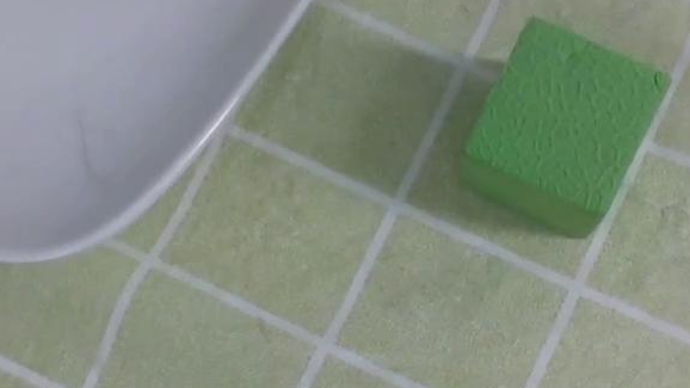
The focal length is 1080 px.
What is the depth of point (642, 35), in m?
0.276
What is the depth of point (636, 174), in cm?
27.0
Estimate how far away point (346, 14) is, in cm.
28.2
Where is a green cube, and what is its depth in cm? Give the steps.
Pixel: (556, 139)
Edges: (520, 211), (601, 46)
Apparent size = sqrt((601 - 520)^2 + (211 - 46)^2) = 184 px
Physical size: about 4.2 cm
Distance from the camera = focal length * physical size / apparent size = 1080 * 4.2 / 184 = 24.7 cm
